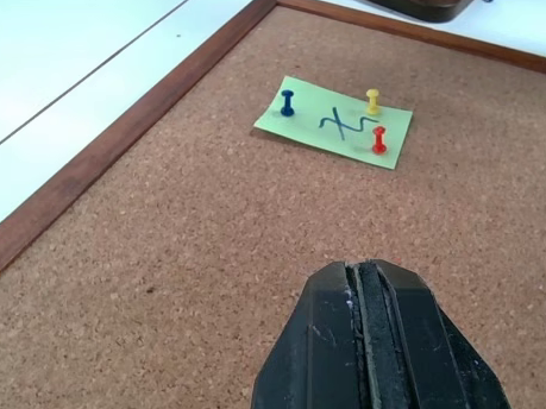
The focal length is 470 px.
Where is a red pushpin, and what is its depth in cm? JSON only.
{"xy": [380, 149], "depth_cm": 23.9}
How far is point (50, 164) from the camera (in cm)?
22.8
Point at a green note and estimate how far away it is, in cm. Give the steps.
Pixel: (330, 120)
Edge pixels: (274, 98), (404, 137)
Size in the image = sqrt((404 - 274)^2 + (137 - 98)^2) = 136 px
Actual size: about 7.5 cm
Distance from the camera = focal length * actual size / size in the image = 470 * 7.5 / 136 = 25.9 cm
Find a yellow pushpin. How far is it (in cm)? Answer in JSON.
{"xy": [371, 93], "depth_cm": 25.9}
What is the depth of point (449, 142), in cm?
25.2
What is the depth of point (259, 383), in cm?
6.7
